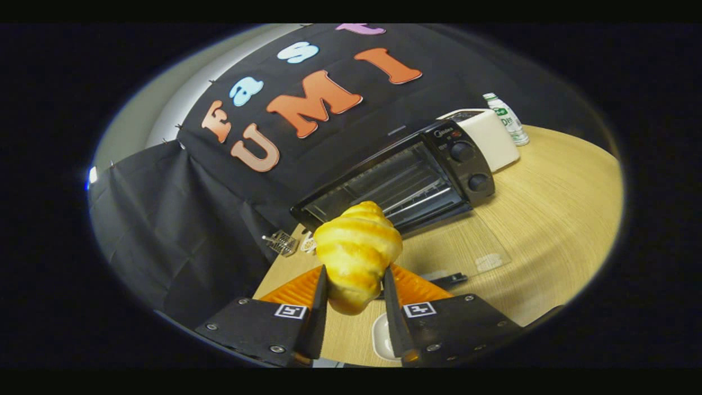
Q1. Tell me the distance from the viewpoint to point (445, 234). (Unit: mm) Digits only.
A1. 302

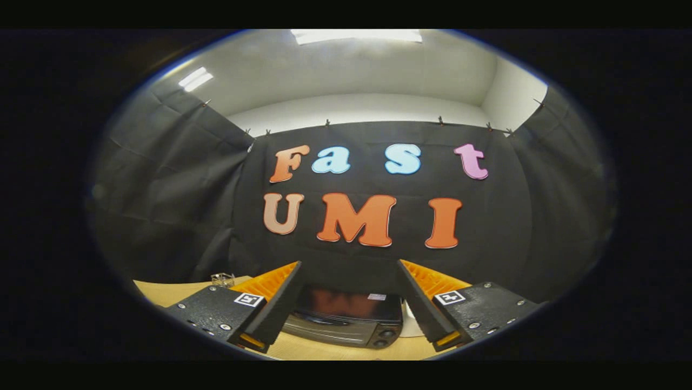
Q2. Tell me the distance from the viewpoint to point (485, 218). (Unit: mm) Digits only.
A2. 738

